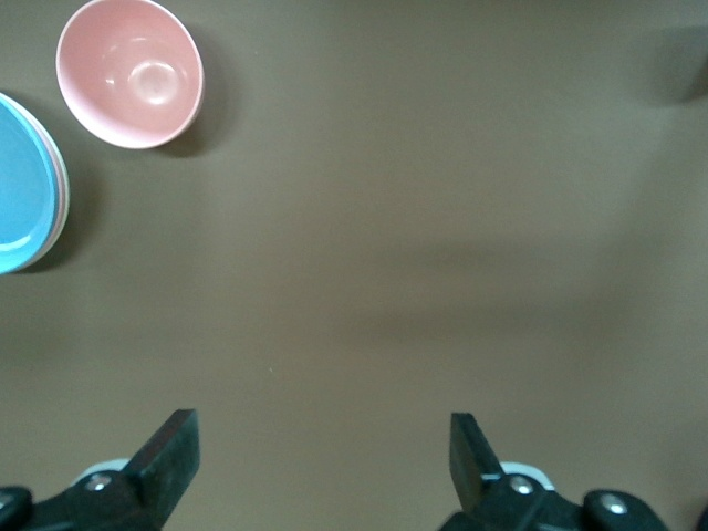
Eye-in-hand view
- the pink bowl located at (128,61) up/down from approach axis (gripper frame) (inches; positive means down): -9.4
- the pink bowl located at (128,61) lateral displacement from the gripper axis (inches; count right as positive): -8.7
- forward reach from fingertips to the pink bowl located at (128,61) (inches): 11.9
